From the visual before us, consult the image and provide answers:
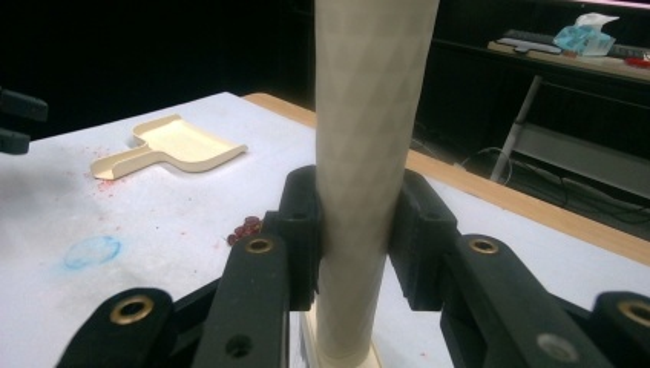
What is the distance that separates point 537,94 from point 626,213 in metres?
0.802

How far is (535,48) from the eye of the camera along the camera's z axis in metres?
1.085

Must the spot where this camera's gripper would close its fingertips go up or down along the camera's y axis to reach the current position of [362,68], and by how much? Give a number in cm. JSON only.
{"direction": "up", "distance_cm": 2.9}

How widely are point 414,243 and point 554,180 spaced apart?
2.122 m

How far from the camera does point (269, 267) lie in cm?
6.5

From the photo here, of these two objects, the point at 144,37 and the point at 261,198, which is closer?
the point at 261,198

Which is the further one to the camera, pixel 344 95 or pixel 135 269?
pixel 135 269

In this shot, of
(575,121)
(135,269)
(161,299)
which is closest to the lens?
(161,299)

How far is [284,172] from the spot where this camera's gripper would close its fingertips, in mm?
379

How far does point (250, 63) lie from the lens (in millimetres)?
1606

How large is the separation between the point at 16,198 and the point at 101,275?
0.618 feet

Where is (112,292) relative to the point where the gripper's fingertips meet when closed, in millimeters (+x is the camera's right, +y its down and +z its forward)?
(-200, 91, 186)

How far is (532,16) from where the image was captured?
1475 millimetres

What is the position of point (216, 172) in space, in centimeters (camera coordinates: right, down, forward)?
(-15.2, -1.6, 47.1)

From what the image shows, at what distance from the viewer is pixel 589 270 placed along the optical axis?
14.30 inches

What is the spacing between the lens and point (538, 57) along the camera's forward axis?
3.295 ft

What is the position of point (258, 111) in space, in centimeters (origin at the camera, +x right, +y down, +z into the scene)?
(-13.1, -14.4, 66.2)

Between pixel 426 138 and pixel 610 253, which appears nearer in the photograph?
pixel 610 253

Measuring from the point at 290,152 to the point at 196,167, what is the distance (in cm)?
14.5

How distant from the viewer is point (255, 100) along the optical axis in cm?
75.1

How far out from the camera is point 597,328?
0.195 ft

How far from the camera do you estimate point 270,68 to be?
173.5 centimetres

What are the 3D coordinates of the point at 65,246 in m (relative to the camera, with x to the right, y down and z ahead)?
(-0.265, 0.064, 0.338)

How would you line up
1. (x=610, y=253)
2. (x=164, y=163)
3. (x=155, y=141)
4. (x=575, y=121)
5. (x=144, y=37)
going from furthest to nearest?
1. (x=575, y=121)
2. (x=144, y=37)
3. (x=155, y=141)
4. (x=164, y=163)
5. (x=610, y=253)

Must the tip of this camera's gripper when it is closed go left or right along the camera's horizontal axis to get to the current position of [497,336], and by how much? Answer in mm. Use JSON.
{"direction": "right", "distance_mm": 19}

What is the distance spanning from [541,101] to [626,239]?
1224 mm

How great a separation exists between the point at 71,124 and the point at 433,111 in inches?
68.39
